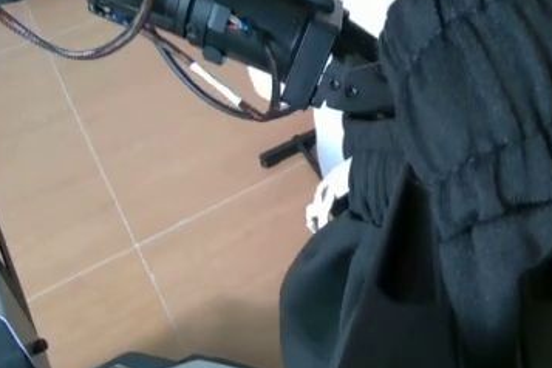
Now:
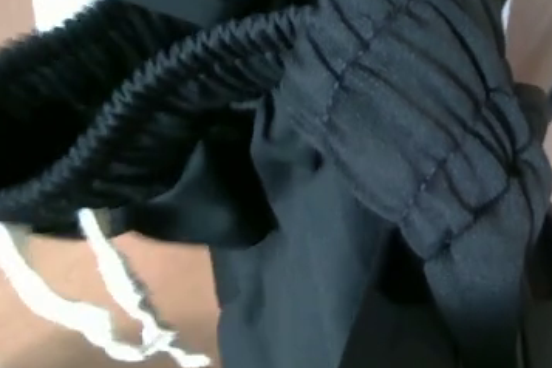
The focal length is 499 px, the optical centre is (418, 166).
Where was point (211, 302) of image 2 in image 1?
hidden
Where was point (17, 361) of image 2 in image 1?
[186, 317]
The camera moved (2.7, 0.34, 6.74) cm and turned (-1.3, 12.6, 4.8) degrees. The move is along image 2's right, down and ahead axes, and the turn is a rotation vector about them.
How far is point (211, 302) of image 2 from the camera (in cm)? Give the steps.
Match in image 1: hidden, so can't triangulate
Estimated depth ~ 116.1 cm
